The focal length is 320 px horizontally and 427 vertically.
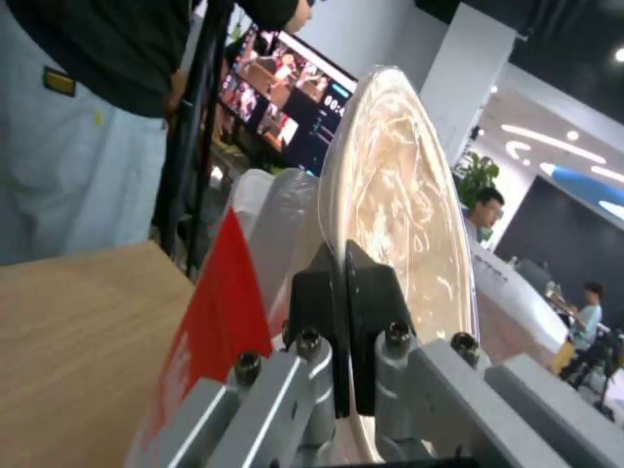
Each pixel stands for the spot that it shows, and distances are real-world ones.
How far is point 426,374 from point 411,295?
0.450 ft

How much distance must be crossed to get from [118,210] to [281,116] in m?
0.711

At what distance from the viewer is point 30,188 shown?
59.5 centimetres

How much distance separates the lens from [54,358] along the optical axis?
0.350m

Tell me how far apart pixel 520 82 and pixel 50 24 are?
17.380 feet

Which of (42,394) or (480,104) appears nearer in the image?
(42,394)

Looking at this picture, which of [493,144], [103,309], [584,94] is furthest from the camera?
[493,144]

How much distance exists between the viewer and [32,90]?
55.5 cm

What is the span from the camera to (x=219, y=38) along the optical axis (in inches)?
29.38

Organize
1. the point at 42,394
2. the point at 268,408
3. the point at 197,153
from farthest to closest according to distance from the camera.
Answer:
the point at 197,153, the point at 42,394, the point at 268,408

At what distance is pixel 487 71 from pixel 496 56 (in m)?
0.177

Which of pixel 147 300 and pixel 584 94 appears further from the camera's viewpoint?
pixel 584 94

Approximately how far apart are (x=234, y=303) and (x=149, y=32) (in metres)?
0.561

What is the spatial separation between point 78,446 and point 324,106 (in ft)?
3.479

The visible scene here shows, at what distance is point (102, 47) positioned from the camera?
1.818 feet

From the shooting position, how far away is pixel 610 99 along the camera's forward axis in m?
3.959

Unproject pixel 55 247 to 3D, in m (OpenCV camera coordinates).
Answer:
(-0.500, 0.013, 0.620)

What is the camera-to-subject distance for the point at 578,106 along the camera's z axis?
416.6 cm

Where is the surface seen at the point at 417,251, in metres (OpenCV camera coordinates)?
(0.074, 0.006, 0.219)

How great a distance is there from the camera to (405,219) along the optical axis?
0.709 feet

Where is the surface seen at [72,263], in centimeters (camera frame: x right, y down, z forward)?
(-34.4, 2.7, 45.6)

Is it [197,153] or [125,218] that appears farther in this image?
[197,153]

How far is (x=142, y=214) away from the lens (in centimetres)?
71.3
